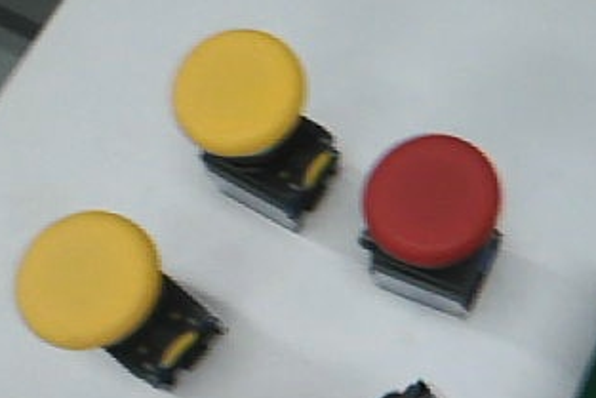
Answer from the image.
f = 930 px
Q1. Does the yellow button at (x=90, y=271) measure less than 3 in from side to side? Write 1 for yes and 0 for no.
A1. 1

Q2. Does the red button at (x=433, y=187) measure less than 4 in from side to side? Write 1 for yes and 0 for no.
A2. 1

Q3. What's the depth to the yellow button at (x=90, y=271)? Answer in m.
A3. 0.249 m

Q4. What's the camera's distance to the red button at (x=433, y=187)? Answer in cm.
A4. 25.3 cm

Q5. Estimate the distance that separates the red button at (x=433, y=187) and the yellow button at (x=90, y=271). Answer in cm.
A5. 9.4 cm

